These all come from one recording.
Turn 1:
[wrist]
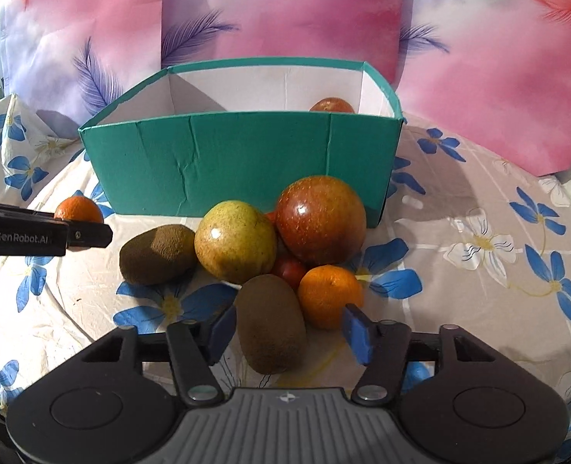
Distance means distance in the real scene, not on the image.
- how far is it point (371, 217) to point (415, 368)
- Approx. 13.8 cm
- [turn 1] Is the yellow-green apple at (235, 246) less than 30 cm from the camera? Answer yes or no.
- Yes
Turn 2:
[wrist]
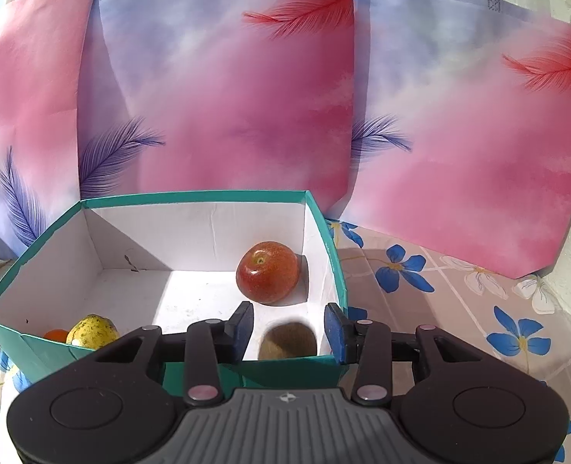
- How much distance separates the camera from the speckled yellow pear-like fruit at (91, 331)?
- Approx. 18.9 cm
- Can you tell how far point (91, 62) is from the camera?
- Approx. 27.9 cm
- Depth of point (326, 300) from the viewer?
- Approx. 22.0 cm
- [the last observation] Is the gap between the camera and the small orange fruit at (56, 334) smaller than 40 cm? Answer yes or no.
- Yes
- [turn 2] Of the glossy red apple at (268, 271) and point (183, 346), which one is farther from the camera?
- The glossy red apple at (268, 271)
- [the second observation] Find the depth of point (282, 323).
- Approx. 28.4 cm
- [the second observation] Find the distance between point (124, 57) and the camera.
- Approx. 29.2 cm
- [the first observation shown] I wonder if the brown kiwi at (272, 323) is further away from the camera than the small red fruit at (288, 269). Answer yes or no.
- No
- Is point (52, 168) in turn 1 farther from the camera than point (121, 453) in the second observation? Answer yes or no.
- Yes
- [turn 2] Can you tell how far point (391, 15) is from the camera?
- Approx. 30.2 cm
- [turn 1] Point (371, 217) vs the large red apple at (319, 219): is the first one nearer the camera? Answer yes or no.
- No
